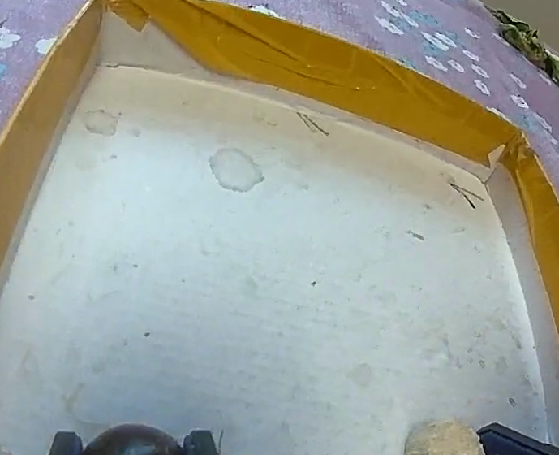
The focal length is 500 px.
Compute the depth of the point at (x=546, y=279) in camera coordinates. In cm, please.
21.9 centimeters
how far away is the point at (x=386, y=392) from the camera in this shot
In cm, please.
16.3 centimeters
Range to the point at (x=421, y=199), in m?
0.240 meters
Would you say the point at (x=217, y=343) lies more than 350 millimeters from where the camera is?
no
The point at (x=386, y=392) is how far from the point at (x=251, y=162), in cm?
10.5 centimeters
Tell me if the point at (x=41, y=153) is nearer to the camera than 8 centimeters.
no
